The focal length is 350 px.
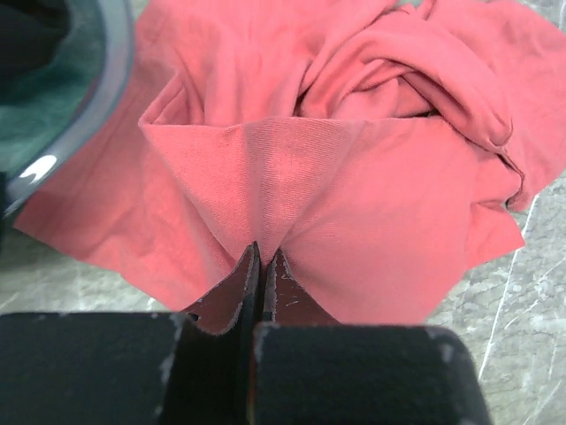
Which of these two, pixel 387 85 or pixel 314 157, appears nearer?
pixel 314 157

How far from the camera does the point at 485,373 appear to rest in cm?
30.8

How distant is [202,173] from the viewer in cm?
16.3

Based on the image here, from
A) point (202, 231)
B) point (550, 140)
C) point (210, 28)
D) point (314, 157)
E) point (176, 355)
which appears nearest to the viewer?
point (176, 355)

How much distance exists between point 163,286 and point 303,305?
16.8cm

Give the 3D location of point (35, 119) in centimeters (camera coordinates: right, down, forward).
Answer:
(-16.2, -6.3, 22.6)

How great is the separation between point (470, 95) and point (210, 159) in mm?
197

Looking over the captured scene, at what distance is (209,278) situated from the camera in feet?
0.725

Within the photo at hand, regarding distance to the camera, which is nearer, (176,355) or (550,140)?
(176,355)

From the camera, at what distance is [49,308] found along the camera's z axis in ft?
0.744

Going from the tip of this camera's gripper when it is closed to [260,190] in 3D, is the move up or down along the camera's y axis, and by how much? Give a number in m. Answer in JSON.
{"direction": "up", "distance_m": 0.028}

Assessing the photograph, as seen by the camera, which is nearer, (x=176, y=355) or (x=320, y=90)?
(x=176, y=355)

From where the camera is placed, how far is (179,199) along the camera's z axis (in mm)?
227

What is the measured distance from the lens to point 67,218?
22.4cm

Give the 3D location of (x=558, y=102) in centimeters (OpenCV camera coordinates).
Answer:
(26.3, -10.7, 32.5)

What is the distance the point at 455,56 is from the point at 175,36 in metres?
0.202

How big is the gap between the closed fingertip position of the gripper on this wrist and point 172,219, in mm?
102

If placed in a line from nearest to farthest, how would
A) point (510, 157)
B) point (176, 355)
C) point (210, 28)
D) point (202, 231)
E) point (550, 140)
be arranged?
1. point (176, 355)
2. point (202, 231)
3. point (210, 28)
4. point (510, 157)
5. point (550, 140)

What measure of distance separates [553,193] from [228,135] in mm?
344

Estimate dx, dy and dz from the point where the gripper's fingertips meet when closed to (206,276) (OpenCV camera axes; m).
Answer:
(-0.043, 0.022, 0.074)

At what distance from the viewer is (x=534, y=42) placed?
32.1cm

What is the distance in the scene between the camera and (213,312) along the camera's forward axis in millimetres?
81

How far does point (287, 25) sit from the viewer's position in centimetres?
25.3

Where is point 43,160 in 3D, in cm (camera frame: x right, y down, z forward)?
(-12.3, -2.8, 17.7)

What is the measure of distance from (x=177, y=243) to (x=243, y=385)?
6.94 inches

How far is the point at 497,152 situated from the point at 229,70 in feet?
0.709

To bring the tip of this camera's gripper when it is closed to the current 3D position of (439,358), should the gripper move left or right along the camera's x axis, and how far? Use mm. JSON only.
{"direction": "right", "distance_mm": 20}
